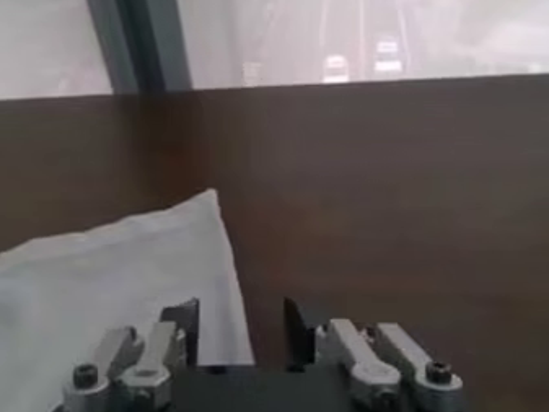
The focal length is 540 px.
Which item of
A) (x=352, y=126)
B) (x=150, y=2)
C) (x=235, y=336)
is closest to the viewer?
(x=235, y=336)

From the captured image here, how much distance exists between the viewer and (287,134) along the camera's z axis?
37.6 cm

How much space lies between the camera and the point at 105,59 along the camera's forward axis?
1.999ft

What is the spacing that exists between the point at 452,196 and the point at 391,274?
0.071m

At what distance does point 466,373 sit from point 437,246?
73 millimetres

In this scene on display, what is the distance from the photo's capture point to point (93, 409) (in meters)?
0.143

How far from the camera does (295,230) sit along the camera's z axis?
29.7cm

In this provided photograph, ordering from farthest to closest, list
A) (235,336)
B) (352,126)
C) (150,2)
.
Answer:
(150,2), (352,126), (235,336)

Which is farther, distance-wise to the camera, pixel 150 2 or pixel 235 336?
pixel 150 2

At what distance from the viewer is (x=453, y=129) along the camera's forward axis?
14.21 inches

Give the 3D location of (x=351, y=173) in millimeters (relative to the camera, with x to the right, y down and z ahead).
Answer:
(46, -20, 333)

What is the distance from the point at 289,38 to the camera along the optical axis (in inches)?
23.18

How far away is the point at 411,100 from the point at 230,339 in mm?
231

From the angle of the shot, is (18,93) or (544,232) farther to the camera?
(18,93)

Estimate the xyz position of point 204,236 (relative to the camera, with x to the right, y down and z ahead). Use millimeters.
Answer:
(-39, 17, 296)

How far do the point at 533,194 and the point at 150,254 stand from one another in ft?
0.688

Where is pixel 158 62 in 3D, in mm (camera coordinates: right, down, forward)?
(-132, -163, 597)

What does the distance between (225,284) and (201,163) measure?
11.5 cm

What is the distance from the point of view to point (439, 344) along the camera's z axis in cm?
23.3

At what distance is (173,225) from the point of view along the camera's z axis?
0.305 meters

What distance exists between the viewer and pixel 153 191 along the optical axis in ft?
1.110

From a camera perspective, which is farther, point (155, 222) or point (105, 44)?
point (105, 44)

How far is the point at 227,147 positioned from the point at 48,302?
6.39 inches
